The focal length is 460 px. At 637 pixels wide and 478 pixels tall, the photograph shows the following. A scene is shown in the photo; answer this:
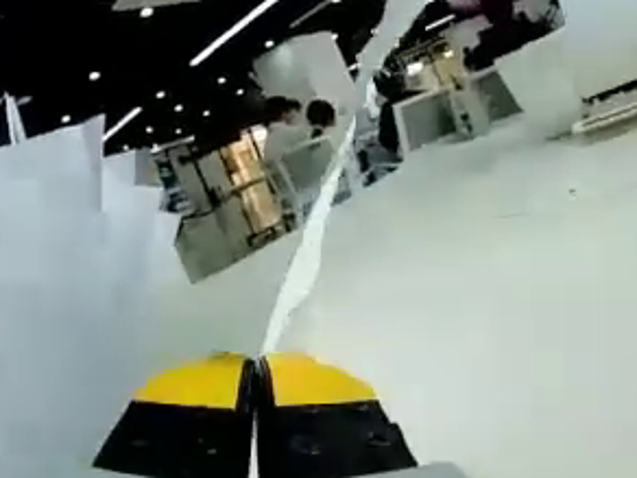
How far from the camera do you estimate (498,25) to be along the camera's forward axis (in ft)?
7.618

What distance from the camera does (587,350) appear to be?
7.30 inches

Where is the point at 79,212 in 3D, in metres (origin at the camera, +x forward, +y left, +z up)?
(0.216, 0.123, 0.010)

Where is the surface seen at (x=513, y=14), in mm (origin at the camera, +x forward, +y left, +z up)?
(2245, -1171, 1211)

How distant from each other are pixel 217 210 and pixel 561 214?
4.738 m

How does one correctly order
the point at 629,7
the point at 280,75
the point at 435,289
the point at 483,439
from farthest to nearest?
the point at 280,75
the point at 629,7
the point at 435,289
the point at 483,439

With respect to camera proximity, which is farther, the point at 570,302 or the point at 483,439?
the point at 570,302

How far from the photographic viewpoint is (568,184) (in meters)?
0.419

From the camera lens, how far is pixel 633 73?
20.71 inches

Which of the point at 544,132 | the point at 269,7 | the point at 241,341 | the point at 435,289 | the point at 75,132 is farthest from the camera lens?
the point at 269,7

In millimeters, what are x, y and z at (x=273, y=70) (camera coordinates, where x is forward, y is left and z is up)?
(5881, 580, 2255)

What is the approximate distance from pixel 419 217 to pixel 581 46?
1.125ft

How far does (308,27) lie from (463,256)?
5.763 m

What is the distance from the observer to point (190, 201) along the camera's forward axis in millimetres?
4918

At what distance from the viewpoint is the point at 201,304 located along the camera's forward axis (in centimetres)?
55.3

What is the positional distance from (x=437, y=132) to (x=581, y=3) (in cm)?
201.7

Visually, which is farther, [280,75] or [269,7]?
[280,75]

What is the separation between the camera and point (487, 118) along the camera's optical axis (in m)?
2.385

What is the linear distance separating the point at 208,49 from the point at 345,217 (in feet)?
15.834

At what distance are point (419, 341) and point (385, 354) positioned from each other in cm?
2.2

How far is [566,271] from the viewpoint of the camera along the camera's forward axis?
266mm

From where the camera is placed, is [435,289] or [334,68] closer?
[435,289]

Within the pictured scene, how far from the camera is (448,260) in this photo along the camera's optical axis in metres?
0.382
